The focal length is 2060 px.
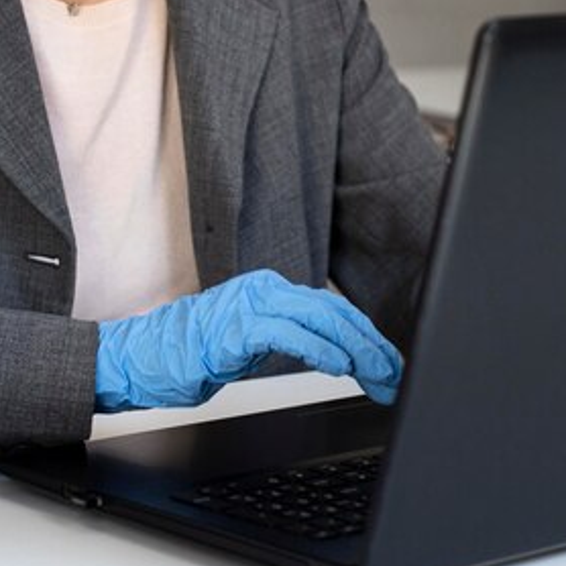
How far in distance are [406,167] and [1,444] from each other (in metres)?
0.61

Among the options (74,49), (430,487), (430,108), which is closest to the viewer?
(430,487)

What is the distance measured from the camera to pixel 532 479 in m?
0.94

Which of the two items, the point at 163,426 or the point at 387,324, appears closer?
the point at 163,426

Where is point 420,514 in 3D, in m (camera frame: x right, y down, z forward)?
(0.06, 0.10, 0.90)

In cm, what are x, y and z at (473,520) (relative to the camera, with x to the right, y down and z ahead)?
(8, 10, 93)

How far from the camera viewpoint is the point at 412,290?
1622 millimetres

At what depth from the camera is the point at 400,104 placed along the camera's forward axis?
1.72 m

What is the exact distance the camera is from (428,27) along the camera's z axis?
350cm

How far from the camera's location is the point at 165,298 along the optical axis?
1626mm

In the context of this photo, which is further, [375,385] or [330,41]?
[330,41]

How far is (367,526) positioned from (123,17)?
0.81 meters

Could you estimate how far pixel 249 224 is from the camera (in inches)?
64.1

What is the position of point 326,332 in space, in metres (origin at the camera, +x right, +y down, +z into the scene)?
(0.02, 0.03, 1.18)

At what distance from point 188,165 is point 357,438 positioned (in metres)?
0.47

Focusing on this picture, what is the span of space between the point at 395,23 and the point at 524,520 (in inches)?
106

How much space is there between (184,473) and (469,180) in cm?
32

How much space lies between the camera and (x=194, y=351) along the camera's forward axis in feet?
3.88

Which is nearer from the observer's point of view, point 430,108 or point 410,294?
point 410,294

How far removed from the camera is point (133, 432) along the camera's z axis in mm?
1233

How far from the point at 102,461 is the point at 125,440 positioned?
0.13ft

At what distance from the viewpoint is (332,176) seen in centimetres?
169

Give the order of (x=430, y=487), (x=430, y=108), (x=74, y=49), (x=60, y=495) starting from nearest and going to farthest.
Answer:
1. (x=430, y=487)
2. (x=60, y=495)
3. (x=74, y=49)
4. (x=430, y=108)
